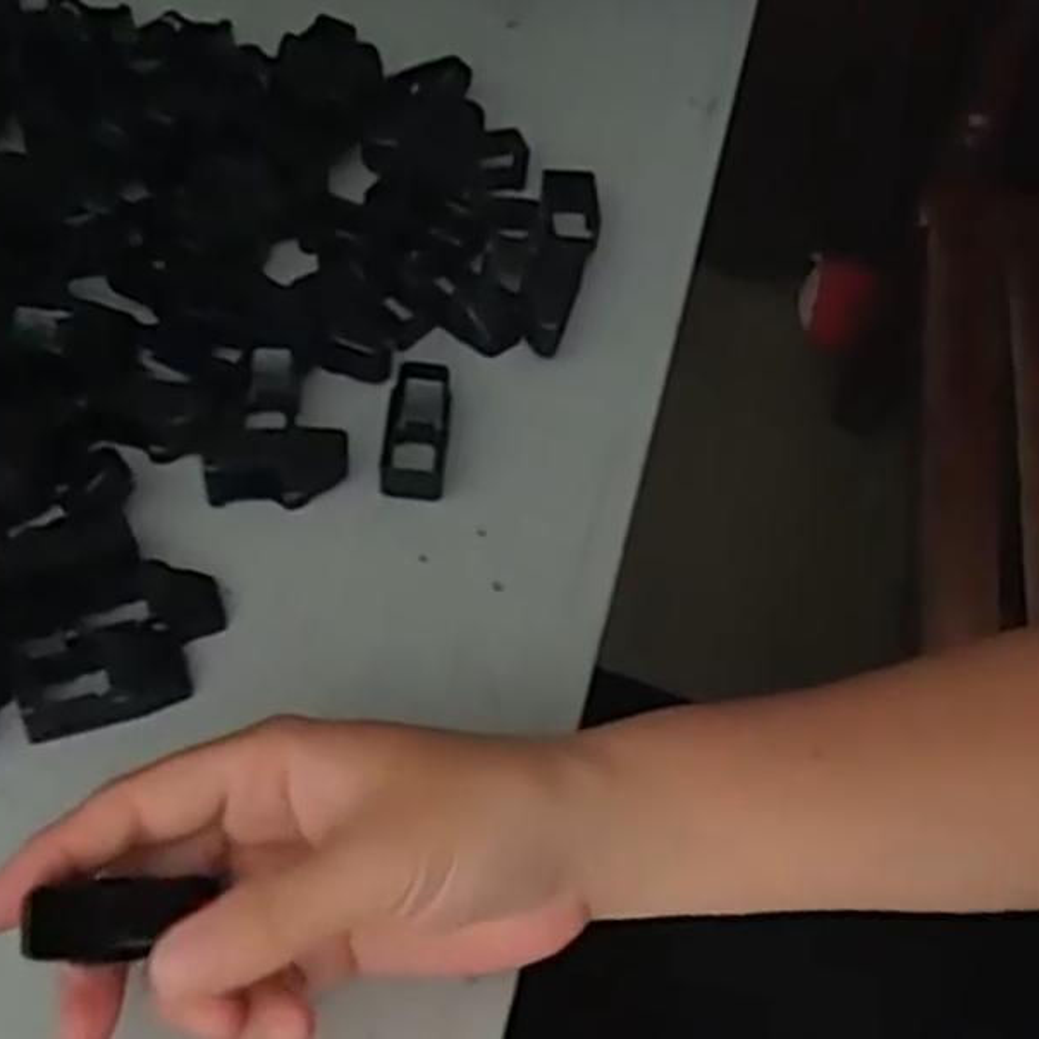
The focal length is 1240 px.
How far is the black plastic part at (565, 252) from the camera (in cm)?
50.1
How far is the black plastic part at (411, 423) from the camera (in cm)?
43.6
